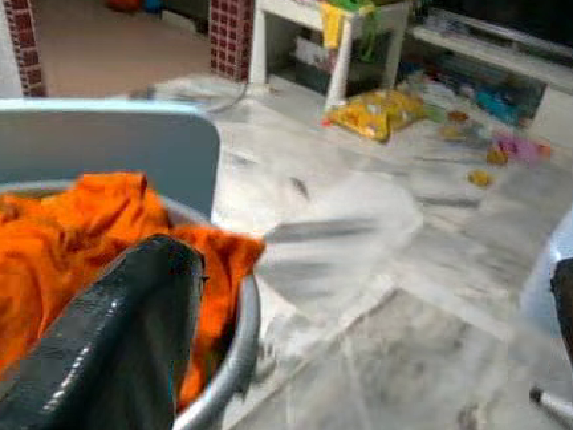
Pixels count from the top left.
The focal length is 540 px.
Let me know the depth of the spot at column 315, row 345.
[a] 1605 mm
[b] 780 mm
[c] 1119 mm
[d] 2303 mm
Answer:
c
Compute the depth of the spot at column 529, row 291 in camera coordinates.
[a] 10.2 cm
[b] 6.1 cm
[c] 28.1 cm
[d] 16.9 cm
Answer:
c
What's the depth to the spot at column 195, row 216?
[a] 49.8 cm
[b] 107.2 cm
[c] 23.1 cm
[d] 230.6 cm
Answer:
a
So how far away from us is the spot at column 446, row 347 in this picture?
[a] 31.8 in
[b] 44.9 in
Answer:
b
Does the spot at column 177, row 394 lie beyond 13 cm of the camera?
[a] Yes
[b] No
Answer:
b
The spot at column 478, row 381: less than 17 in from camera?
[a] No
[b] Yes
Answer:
a
